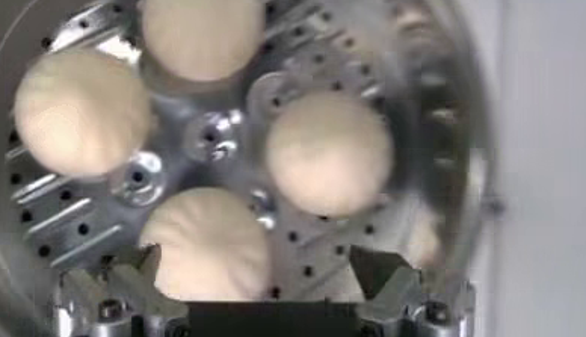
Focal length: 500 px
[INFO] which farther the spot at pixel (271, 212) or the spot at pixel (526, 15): The spot at pixel (526, 15).
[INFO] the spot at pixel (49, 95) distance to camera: 9.4 inches.
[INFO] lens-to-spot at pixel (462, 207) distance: 10.8 inches.
